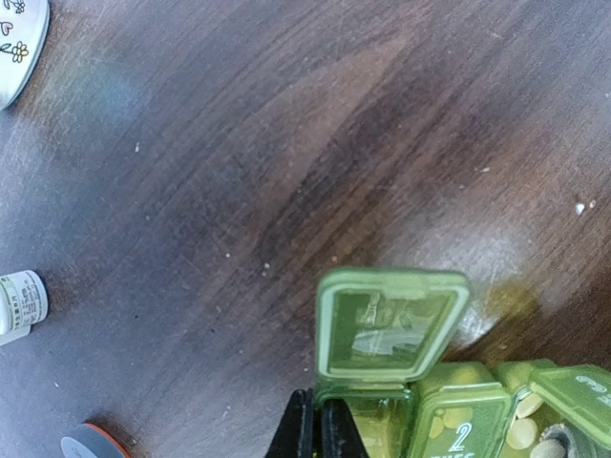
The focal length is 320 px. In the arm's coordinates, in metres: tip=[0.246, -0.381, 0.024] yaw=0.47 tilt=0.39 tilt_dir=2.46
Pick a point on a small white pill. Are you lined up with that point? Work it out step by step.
Small white pill: pixel (522, 433)
Spot straight below the gripper: (317, 405)
Error right in the picture ≈ 0.066 m
Error up in the picture ≈ -0.004 m
Picture right, in the arm's axes = (cos(yaw), sin(yaw)) = (cos(0.47), sin(0.47)) = (0.892, 0.453)
Picture up, in the arm's axes = (-sin(yaw), cos(yaw)) = (-0.453, 0.892)
Move = error right × picture right + error up × picture up = 0.066 × (0.892, 0.453) + (-0.004) × (-0.453, 0.892) = (0.061, 0.026) m
Goal = tip + move = (0.246, -0.381) + (0.061, 0.026) = (0.307, -0.355) m
Length of the move = √(0.061² + 0.026²) = 0.066 m
Lined up (within 0.02 m)? 0.066 ≥ 0.02, so no
